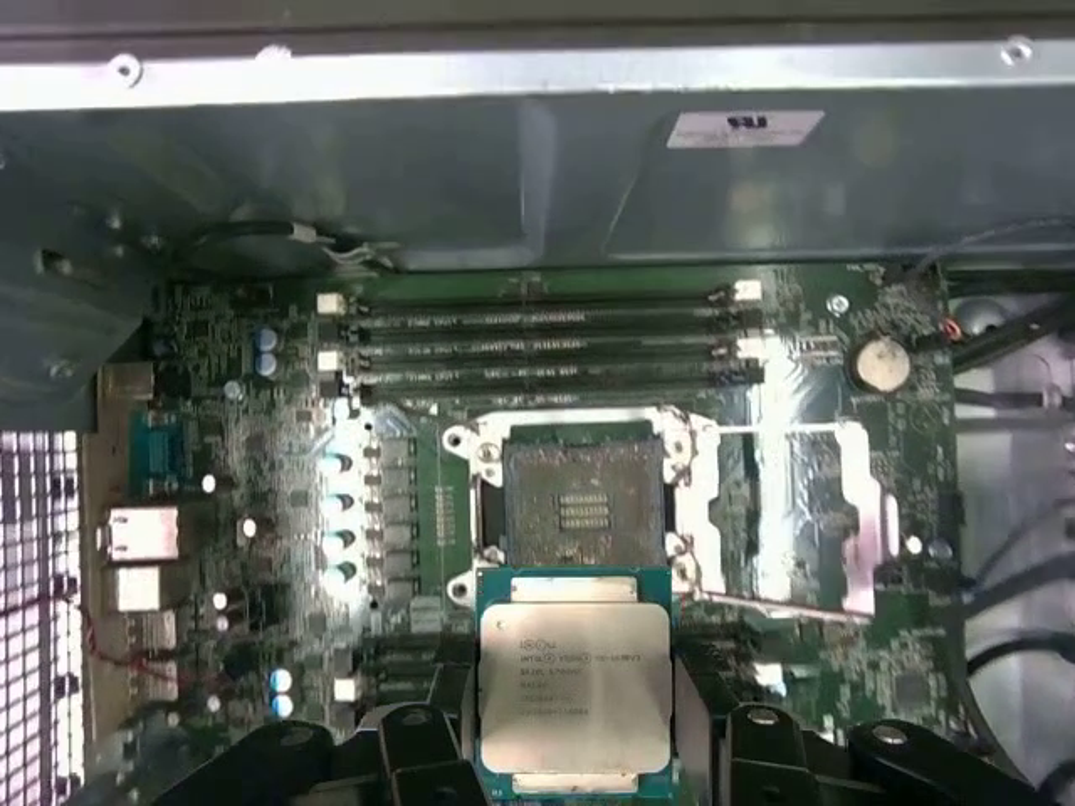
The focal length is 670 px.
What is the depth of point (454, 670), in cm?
13.8
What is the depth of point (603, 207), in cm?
19.0
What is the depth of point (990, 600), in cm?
22.1
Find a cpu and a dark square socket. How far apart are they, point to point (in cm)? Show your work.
Cpu: pixel (576, 682), depth ≈ 15.0 cm
Dark square socket: pixel (585, 497), depth ≈ 24.6 cm
Gap in the image plane ≈ 3.1 cm
Depth gap = 24.6 − 15.0 = 9.6 cm
Distance = √(gap in the image plane² + depth gap²) = √(3.1² + 9.6²) = 10.1 cm
